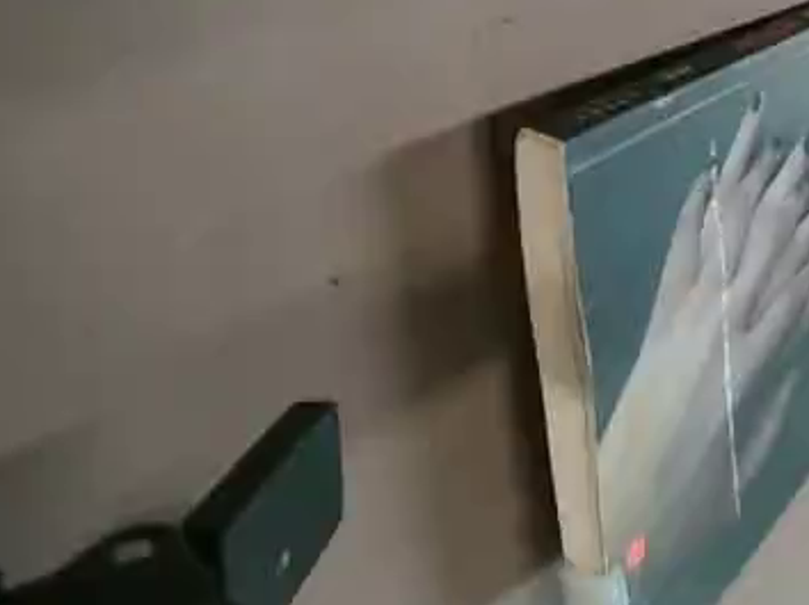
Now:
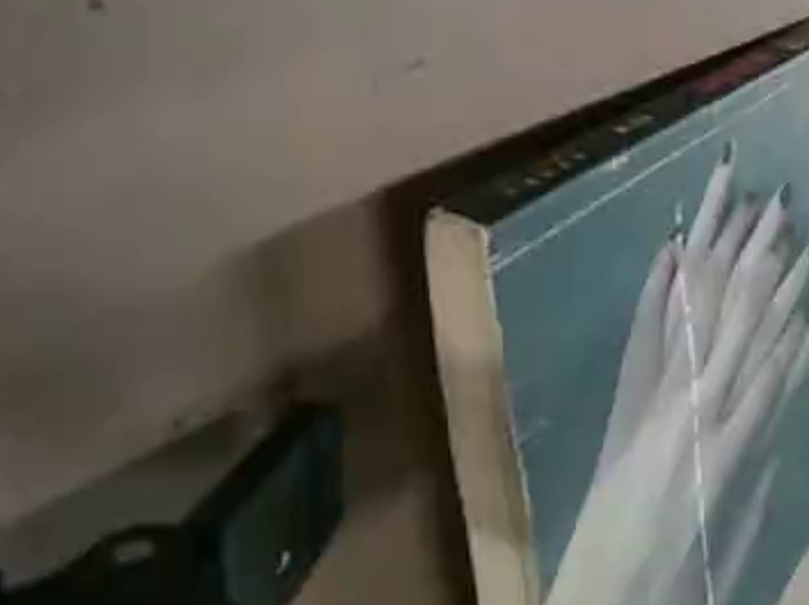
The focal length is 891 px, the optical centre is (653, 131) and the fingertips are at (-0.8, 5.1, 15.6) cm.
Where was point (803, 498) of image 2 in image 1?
out of view
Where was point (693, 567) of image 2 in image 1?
[721, 446]
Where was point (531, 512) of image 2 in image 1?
[591, 365]
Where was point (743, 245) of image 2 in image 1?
[770, 182]
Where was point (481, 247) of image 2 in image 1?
[558, 157]
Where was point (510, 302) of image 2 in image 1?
[579, 202]
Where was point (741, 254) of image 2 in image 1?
[768, 189]
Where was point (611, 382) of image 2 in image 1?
[655, 278]
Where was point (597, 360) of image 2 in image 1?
[644, 259]
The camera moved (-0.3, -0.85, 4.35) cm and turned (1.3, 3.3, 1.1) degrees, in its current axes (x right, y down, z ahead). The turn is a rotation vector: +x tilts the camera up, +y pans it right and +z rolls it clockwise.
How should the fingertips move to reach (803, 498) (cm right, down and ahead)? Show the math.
Match in image 1: out of view, so can't triangulate
Estimated depth ≈ 28.4 cm
Right of the camera = (x - centre x) * depth / focal length = (803 - 653) * 28.4 / 891 = 4.8 cm
Down from the camera = (y - centre y) * depth / focal length = (498 - 131) * 28.4 / 891 = 11.7 cm
From the fingertips = (right, down, depth) - fingertips = (4.8, 11.7, 28.4) - (-0.8, 5.1, 15.6) = (5.6, 6.6, 12.8) cm
Would the fingertips close on that exact spot? no
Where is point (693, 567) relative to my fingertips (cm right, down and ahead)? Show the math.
Match in image 1: (721, 446)
Lens distortion: small
With the camera's turn undone = (721, 446) rotated by (-1.3, -3.3, -1.1) degrees = (676, 467)
Shift in y = 467 - 567 = -100 px
Pixels from centre = 467 - 131 = 336 px
Depth = (focal length * move down - pixels from centre * move ahead) / shift = (891 * (-0.85) - 336 * 4.35) / (-100) = (-757.35 - 1461.6) / (-100) = -2218.95 / (-100) = 22.2 cm
Right of the camera = (x - centre x) * depth / focal length = (693 - 653) * 22.2 / 891 = 1.0 cm
Down from the camera = (y - centre y) * depth / focal length = (567 - 131) * 22.2 / 891 = 10.9 cm
From the fingertips = (right, down, depth) - fingertips = (1.0, 10.9, 22.2) - (-0.8, 5.1, 15.6) = (1.8, 5.8, 6.6) cm
Would the fingertips close on that exact spot? no
